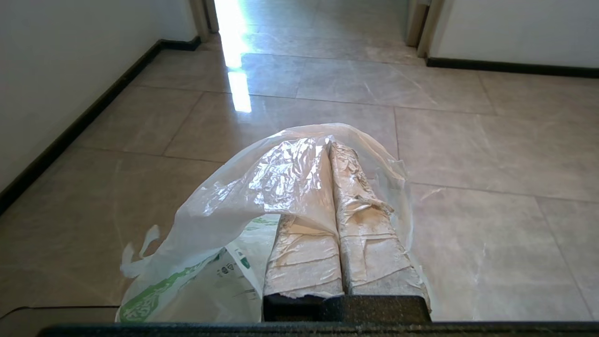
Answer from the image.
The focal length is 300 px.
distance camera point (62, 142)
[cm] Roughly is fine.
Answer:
106 cm
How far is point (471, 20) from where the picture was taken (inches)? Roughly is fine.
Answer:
51 in
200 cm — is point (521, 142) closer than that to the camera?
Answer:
yes
